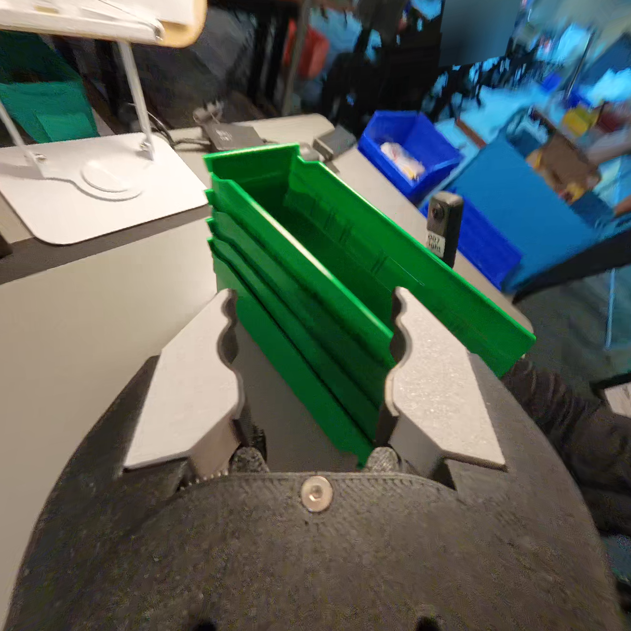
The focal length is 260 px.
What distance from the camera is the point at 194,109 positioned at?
1.832 meters

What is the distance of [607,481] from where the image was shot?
36.2 cm

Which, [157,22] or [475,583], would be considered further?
[157,22]

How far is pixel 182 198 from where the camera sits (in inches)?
16.10

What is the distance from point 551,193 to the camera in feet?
2.210

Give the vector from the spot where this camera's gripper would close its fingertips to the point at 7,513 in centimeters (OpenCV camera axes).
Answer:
(-24.8, 17.5, 6.0)

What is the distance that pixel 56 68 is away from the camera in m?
1.261

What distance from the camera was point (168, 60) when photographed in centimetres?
198.4

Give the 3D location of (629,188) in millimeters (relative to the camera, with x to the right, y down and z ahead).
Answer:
(3413, -1378, 2880)

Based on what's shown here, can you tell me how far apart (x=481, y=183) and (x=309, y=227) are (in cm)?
74.0

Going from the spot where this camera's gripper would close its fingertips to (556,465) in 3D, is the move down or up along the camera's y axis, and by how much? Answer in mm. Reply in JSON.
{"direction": "down", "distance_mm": 49}

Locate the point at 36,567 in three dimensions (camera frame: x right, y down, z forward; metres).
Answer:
(-0.047, 0.043, 0.045)

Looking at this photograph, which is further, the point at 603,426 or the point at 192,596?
the point at 603,426

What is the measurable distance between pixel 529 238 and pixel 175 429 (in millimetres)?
959

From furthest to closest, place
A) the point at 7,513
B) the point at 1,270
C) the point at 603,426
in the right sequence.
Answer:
the point at 603,426 > the point at 1,270 > the point at 7,513

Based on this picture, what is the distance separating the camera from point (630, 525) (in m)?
0.343

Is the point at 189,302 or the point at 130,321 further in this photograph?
the point at 189,302

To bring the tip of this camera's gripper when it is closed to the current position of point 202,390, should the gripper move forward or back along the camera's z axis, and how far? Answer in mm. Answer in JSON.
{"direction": "back", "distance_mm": 76}

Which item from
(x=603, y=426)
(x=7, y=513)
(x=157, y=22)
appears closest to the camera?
(x=7, y=513)

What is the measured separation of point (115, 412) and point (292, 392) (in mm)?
282

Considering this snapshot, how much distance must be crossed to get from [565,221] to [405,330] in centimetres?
87.1

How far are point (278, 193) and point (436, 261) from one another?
0.182 metres

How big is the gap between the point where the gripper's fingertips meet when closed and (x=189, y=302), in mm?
253

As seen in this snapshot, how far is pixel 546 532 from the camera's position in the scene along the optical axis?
0.159ft

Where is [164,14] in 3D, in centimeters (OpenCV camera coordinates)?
(-17.7, -35.4, 31.1)

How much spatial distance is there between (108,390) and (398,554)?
32.4 cm

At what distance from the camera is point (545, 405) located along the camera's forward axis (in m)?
0.410
